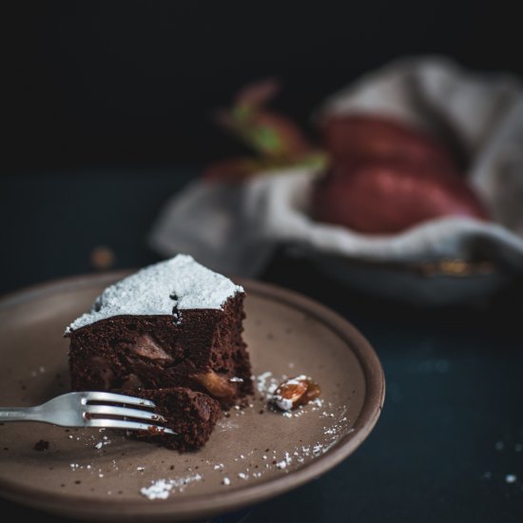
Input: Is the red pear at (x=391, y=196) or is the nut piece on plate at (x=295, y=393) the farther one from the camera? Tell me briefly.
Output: The red pear is further.
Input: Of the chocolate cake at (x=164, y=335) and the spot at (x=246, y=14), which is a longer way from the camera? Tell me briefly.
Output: I'd go with the spot at (x=246, y=14).
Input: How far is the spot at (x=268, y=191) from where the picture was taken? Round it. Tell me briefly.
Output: Around 65cm.
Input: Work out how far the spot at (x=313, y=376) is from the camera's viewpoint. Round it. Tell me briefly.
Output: About 48cm.
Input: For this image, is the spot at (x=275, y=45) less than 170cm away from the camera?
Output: Yes.
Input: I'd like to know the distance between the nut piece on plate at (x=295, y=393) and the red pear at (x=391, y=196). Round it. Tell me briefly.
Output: Straight line: 18cm.
